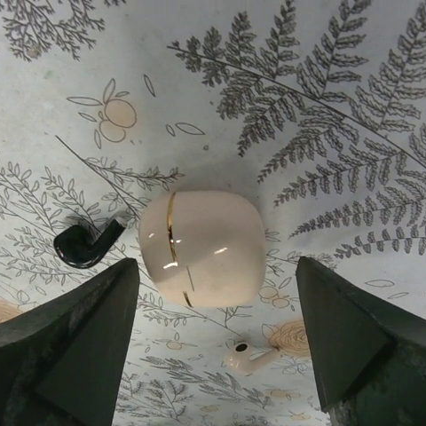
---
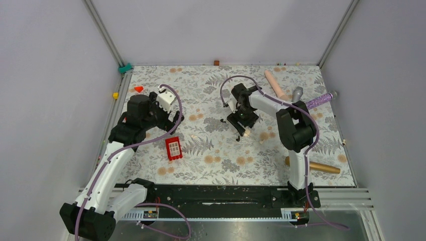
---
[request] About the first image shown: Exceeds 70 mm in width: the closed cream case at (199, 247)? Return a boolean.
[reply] false
